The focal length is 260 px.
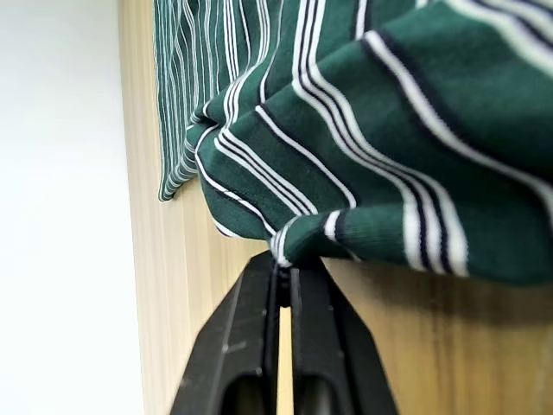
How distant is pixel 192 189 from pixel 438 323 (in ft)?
0.77

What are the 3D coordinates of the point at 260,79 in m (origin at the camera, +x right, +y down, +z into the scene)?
(-0.008, -0.060, 0.109)

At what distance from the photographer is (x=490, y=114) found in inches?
2.18

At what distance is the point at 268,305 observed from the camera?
0.214ft

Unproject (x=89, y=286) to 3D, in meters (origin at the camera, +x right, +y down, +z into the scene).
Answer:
(-0.411, 0.133, 0.567)

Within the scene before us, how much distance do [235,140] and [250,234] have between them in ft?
0.14

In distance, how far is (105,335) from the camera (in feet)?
1.90

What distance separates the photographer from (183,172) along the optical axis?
25.2 cm

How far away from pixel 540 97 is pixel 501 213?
0.082 feet

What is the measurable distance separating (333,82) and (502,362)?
0.10 m

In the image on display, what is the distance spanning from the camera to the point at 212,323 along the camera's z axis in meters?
0.06

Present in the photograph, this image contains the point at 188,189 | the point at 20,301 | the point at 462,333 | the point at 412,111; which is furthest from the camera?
the point at 20,301

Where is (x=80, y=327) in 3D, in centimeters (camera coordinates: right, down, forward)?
(-41.8, 21.5, 55.0)

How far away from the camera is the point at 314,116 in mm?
82

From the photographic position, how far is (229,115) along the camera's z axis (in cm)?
12.6

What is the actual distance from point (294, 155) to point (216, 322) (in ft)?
0.20

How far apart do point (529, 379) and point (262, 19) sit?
0.17 metres

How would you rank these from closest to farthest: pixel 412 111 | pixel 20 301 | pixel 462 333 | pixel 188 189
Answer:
pixel 412 111
pixel 462 333
pixel 188 189
pixel 20 301

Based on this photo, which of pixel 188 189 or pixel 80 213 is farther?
pixel 80 213

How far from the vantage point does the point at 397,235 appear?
70mm

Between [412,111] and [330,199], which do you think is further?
[330,199]

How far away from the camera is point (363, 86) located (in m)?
0.07

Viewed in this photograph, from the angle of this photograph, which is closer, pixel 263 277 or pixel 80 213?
pixel 263 277
